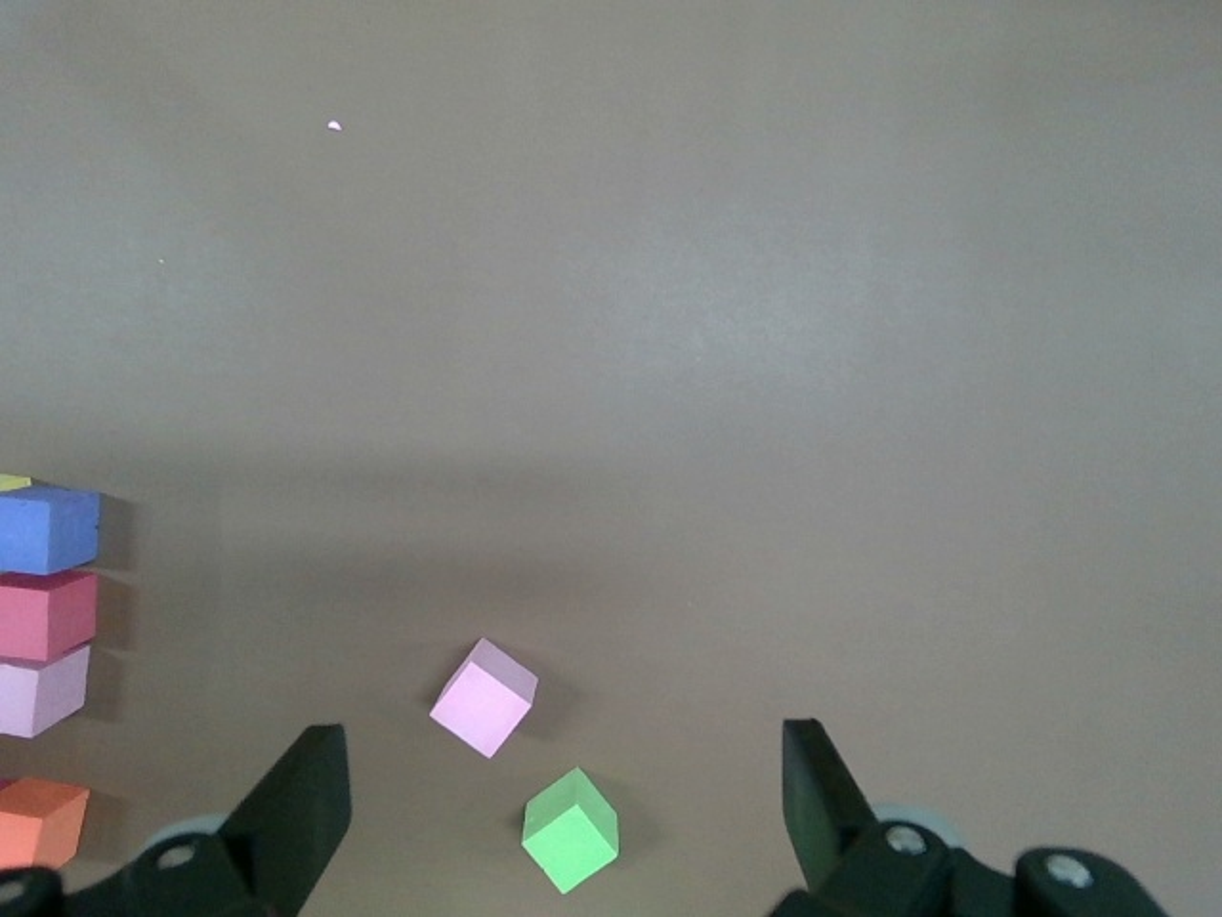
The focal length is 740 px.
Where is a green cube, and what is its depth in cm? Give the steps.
Pixel: (569, 831)
Edge pixels: (533, 859), (608, 802)
Apparent span = √((608 - 533)² + (859 - 802)²) = 94 px
Real span ≈ 7.8 cm
Depth = focal length · real span / apparent span = 740 · 7.8 / 94 = 61.4 cm
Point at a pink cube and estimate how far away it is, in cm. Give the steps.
Pixel: (482, 705)
Edge pixels: (458, 735), (513, 662)
Apparent span = √((513 - 458)² + (735 - 662)²) = 91 px
Real span ≈ 7.4 cm
Depth = focal length · real span / apparent span = 740 · 7.4 / 91 = 60.2 cm
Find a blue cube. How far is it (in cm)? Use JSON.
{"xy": [48, 524], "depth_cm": 59.0}
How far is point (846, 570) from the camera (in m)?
0.65
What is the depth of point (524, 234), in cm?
61.9
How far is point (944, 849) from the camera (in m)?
0.10
